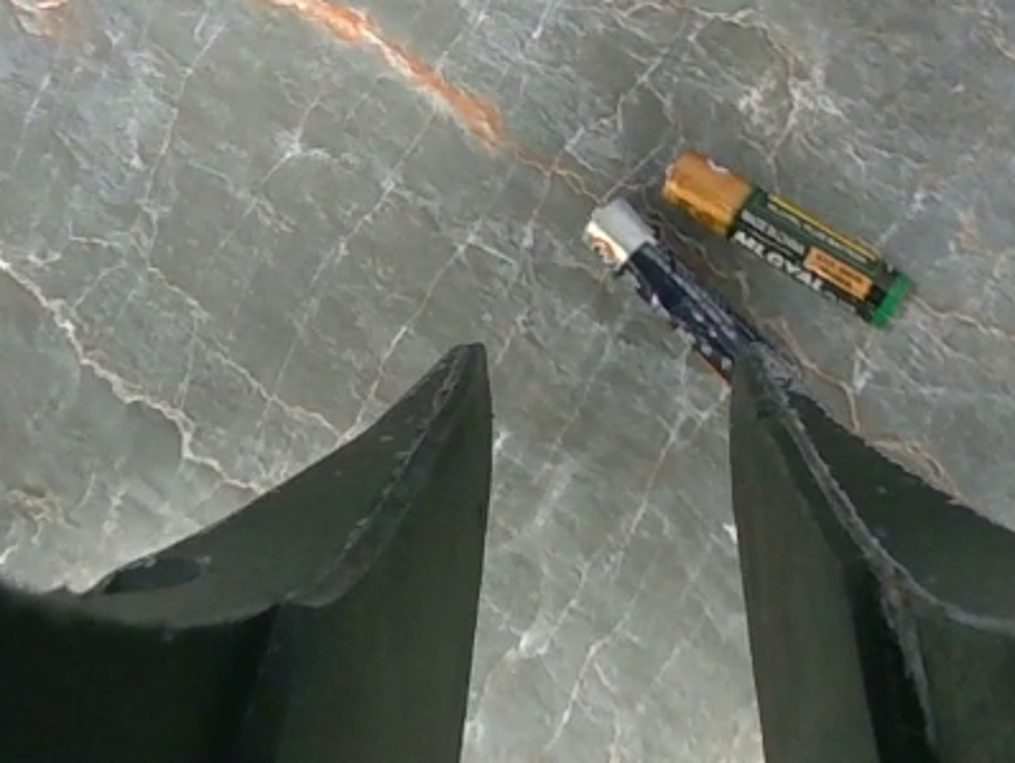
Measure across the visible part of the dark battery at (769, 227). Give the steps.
Actual size ≈ 4.2 cm
Endpoints: (669, 169), (901, 303)
Size in the image = √((901 − 669)² + (303 − 169)²) = 268 px
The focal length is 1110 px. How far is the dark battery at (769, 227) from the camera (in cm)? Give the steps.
Distance from the camera = focal length × actual size / size in the image = 1110 × 4.2 / 268 = 17.4 cm
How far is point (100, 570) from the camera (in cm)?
21.8
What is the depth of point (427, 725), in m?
0.093
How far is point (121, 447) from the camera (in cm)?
21.7
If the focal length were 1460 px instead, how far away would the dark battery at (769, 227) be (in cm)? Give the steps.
Distance from the camera = focal length × actual size / size in the image = 1460 × 4.2 / 268 = 22.9 cm
